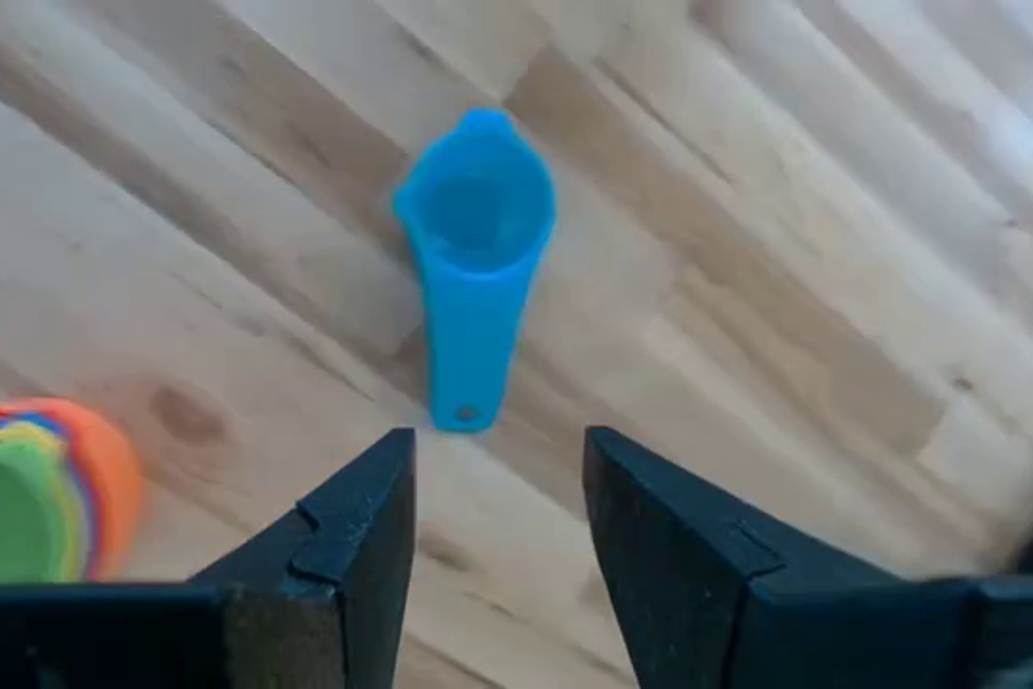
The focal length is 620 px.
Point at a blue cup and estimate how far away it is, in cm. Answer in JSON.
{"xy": [475, 259], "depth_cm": 27.0}
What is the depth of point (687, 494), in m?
0.08
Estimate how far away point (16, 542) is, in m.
0.21
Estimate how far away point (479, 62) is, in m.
0.28
